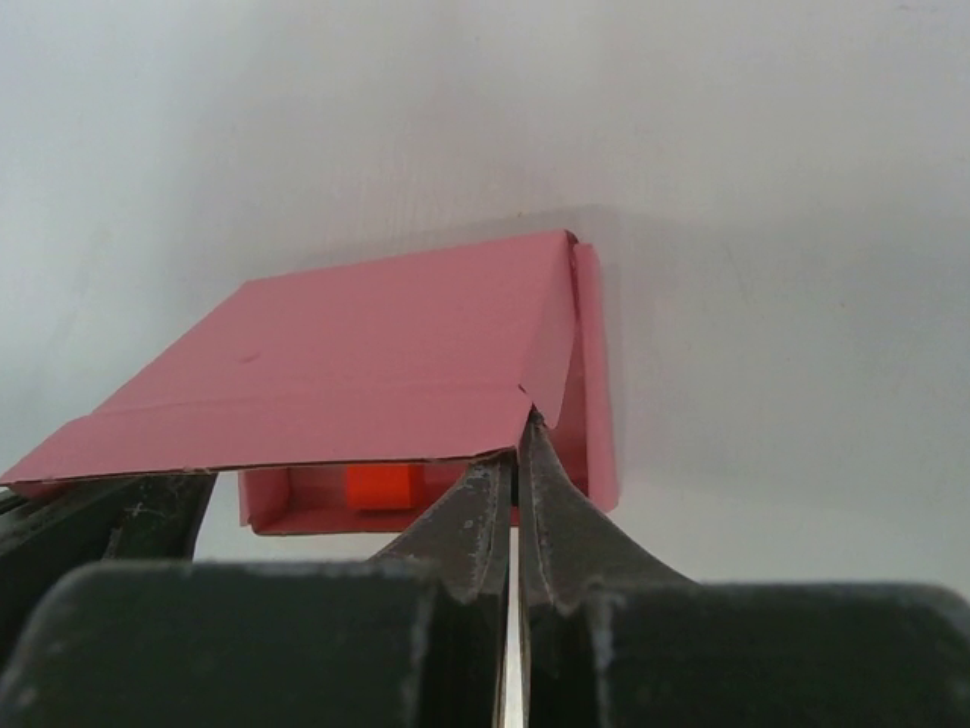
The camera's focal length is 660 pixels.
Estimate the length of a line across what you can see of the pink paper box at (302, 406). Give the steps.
Physical size: about 9.6 cm
Edges: (289, 275), (315, 531)
Apparent size = sqrt((315 - 289)^2 + (531 - 275)^2) = 257 px
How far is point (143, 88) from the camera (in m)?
0.281
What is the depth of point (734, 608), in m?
0.032
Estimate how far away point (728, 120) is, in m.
0.211
